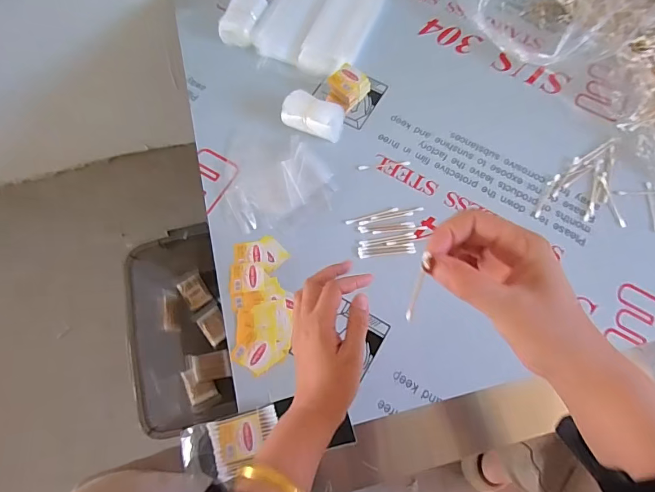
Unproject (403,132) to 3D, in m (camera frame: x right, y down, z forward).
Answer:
(0.111, -0.165, 0.587)

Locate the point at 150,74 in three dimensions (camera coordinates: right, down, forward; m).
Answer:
(-0.434, -0.422, 1.007)

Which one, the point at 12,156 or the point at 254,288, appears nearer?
the point at 254,288

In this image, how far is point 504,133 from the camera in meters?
0.58

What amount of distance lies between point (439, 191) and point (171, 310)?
0.65 meters

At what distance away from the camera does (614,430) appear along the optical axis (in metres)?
0.25

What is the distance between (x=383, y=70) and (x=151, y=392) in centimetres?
74.3

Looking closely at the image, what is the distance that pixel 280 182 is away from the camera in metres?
0.56

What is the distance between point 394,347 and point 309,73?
411mm

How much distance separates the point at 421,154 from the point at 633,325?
1.116 ft

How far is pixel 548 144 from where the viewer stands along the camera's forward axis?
577 millimetres

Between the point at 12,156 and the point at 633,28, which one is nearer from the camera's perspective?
the point at 633,28

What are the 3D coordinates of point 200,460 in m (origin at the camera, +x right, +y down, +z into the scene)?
(-0.138, 0.234, 0.469)

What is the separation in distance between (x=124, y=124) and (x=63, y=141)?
141 mm

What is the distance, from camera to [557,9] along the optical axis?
631 mm

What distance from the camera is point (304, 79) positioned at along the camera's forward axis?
611mm

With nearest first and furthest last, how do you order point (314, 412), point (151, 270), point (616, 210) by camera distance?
point (314, 412)
point (616, 210)
point (151, 270)

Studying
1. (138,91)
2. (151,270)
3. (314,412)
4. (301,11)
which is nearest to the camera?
(314,412)

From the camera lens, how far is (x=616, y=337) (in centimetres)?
50.0

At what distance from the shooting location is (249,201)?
0.56 metres

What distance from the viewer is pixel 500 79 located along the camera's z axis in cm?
61.2

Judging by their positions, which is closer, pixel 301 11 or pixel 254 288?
pixel 254 288

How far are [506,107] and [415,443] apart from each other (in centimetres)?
67.3
